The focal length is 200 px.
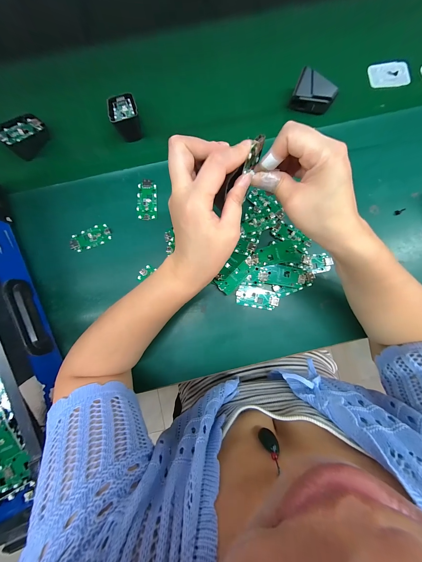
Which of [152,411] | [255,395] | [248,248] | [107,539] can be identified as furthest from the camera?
[152,411]

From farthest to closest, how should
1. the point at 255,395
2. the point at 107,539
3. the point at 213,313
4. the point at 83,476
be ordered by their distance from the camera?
1. the point at 213,313
2. the point at 255,395
3. the point at 83,476
4. the point at 107,539

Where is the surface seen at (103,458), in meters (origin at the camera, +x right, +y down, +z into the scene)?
(-0.085, 0.141, 0.162)

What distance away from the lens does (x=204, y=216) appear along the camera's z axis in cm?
16.2

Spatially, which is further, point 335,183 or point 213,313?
point 213,313

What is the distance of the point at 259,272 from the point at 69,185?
35.4 centimetres

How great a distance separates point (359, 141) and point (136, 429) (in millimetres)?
614

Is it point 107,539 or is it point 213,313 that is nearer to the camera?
point 107,539

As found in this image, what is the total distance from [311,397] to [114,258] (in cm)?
32.4

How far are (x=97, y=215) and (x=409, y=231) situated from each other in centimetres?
50.3

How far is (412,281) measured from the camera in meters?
0.216

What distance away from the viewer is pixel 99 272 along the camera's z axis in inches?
12.55

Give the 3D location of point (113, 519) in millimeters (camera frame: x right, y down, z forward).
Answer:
(-63, 155, 132)

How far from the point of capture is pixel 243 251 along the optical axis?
304 mm

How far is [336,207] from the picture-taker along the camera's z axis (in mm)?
166

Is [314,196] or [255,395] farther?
[255,395]

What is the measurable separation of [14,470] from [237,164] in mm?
436

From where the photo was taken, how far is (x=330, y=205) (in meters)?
0.167

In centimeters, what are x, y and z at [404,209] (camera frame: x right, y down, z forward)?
(30.9, -11.4, 32.5)

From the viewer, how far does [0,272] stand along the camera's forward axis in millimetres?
262

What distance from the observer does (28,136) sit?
0.323 metres

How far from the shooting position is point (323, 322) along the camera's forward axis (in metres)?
0.314

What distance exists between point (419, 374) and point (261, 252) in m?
0.222
